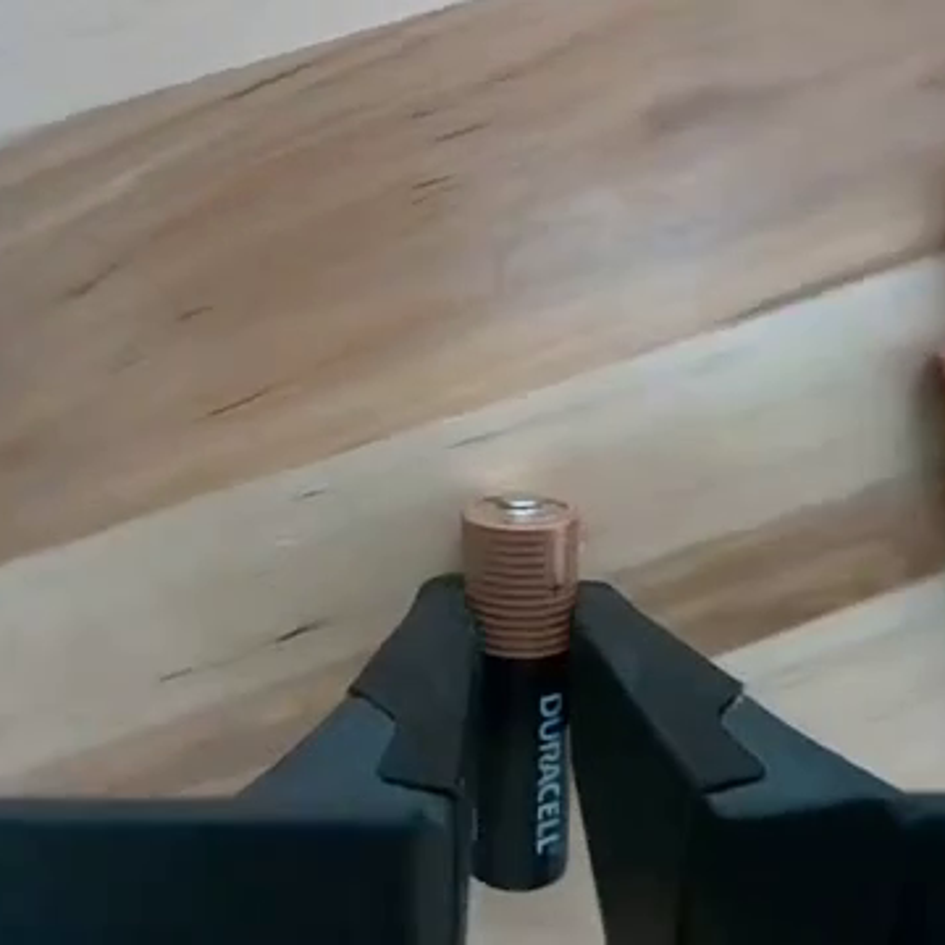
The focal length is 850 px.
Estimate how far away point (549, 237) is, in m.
0.09
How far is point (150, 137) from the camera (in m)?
0.08
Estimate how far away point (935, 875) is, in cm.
3.7
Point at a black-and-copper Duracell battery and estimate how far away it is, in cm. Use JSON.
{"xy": [515, 526], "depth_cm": 8.9}
